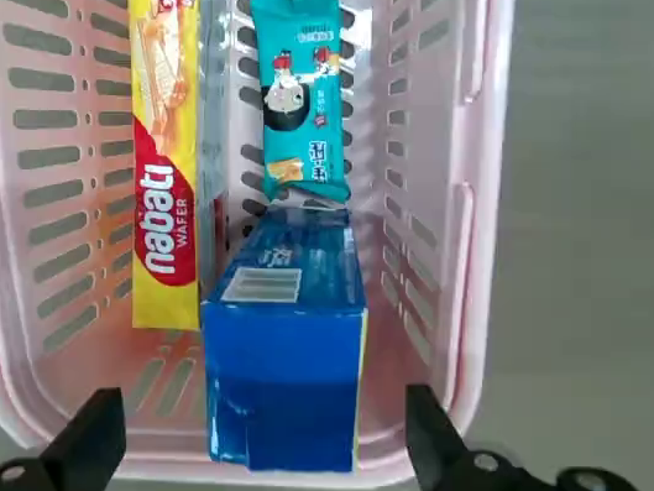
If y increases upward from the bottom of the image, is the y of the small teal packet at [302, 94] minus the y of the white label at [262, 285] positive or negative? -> Positive.
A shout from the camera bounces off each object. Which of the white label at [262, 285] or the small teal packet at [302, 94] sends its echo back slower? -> The small teal packet.
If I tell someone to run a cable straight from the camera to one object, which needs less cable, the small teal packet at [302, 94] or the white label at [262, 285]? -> The white label.
